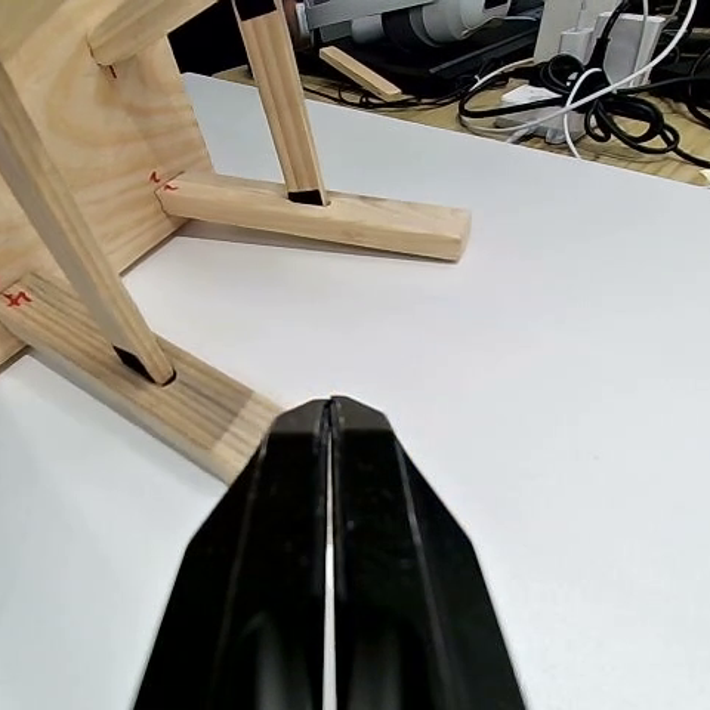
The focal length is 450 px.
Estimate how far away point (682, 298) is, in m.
0.25
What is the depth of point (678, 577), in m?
0.16
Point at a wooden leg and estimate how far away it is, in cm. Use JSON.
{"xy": [45, 198], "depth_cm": 14.6}
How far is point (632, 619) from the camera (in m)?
0.15
